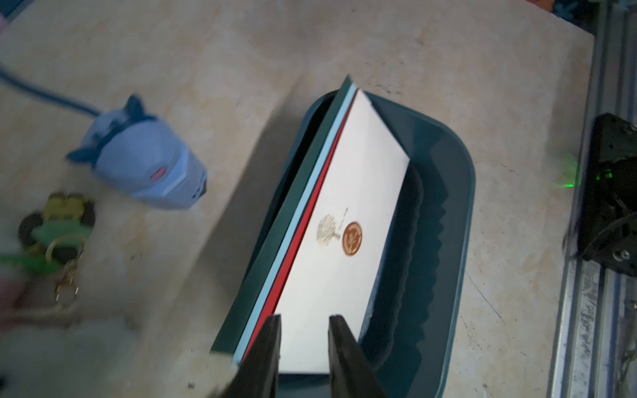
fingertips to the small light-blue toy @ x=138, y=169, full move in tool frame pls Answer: 0.117 m left; 0.036 m up; 0.084 m forward
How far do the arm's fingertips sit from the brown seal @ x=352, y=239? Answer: 0.110 m
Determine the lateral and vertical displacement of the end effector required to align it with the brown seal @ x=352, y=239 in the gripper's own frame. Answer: 0.039 m right; 0.030 m down
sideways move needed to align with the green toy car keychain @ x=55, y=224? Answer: 0.225 m left
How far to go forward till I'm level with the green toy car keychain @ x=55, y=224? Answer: 0.105 m
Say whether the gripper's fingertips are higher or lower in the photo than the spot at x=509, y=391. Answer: higher
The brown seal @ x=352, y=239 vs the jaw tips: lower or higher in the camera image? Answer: higher
